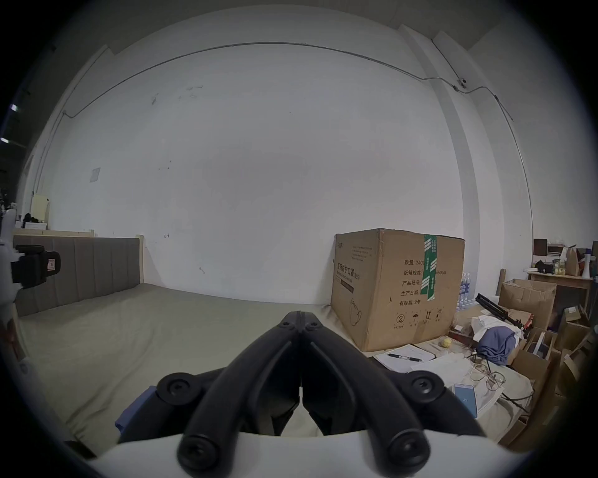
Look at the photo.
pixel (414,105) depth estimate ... 50 in.
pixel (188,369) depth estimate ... 15 in.
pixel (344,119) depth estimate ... 48 in.
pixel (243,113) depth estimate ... 46 in.
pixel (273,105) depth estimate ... 47 in.
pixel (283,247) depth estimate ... 47 in.
